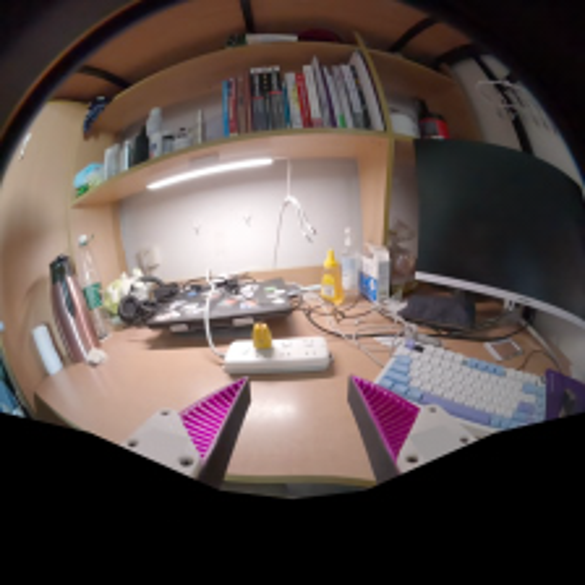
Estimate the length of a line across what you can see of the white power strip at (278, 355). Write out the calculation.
Actual span ≈ 17.8 cm
Edge pixels: (225, 359), (329, 353)
Span in pixels = √((329 − 225)² + (359 − 353)²) = 104 px
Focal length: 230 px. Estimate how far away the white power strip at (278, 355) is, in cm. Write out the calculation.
Distance = focal length × actual span ÷ span in pixels = 230 × 17.8 ÷ 104 = 39.4 cm
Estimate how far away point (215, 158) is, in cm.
49.1
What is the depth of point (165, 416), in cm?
8.8
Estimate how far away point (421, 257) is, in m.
0.474
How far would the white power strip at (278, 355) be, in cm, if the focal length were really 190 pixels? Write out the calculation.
Distance = focal length × actual span ÷ span in pixels = 190 × 17.8 ÷ 104 = 32.5 cm
